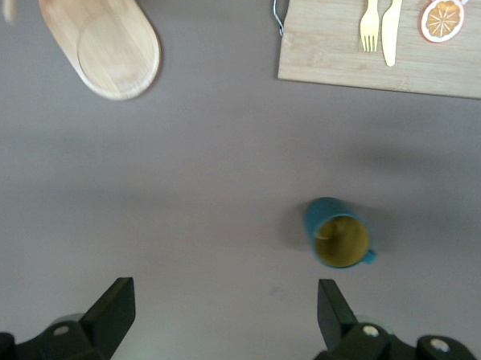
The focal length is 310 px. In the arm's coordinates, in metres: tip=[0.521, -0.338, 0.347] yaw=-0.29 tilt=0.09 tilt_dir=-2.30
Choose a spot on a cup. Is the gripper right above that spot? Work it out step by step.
Cup: at (339, 234)
Where the gripper would land: (247, 179)
Error right in the image ≈ 0.145 m
Error up in the image ≈ -0.085 m
Image right, in the arm's axes = (cos(yaw), sin(yaw)) = (cos(-0.29), sin(-0.29)) = (0.958, -0.286)
Image up, in the arm's axes = (-sin(yaw), cos(yaw)) = (0.286, 0.958)
Move = error right × image right + error up × image up = 0.145 × (0.958, -0.286) + (-0.085) × (0.286, 0.958) = (0.115, -0.123) m
Target = tip + move = (0.521, -0.338) + (0.115, -0.123) = (0.636, -0.461) m
Length of the move = √(0.115² + (-0.123)²) = 0.168 m
Lined up (within 0.02 m)? 0.168 ≥ 0.02, so no
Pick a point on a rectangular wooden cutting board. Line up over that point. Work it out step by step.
Rectangular wooden cutting board: at (332, 55)
Where the gripper would land: (247, 179)
Error right in the image ≈ 0.128 m
Error up in the image ≈ 0.187 m
Image right, in the arm's axes = (cos(yaw), sin(yaw)) = (cos(-0.29), sin(-0.29)) = (0.958, -0.286)
Image up, in the arm's axes = (-sin(yaw), cos(yaw)) = (0.286, 0.958)
Move = error right × image right + error up × image up = 0.128 × (0.958, -0.286) + 0.187 × (0.286, 0.958) = (0.176, 0.143) m
Target = tip + move = (0.521, -0.338) + (0.176, 0.143) = (0.697, -0.195) m
Length of the move = √(0.176² + 0.143²) = 0.227 m
Already lined up (within 0.02 m)? 0.227 ≥ 0.02, so no
